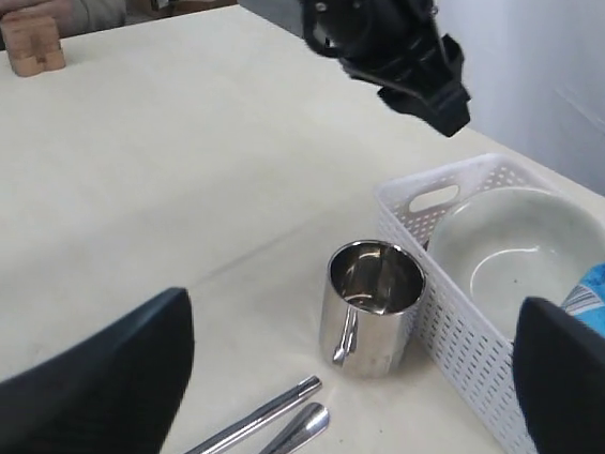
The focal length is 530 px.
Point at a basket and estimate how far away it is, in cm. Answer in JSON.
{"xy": [471, 327], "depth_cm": 33.3}
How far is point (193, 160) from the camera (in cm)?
56.1
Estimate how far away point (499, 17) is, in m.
0.897
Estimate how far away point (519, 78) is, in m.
0.927
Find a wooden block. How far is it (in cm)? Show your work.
Location: (32, 48)
Endpoints: (24, 9), (40, 72)
Size in pixels = √((40 - 24)² + (72 - 9)²) = 65 px
Real size ≈ 7.7 cm
Distance = focal length · real size / size in pixels = 530 · 7.7 / 65 = 62.8 cm
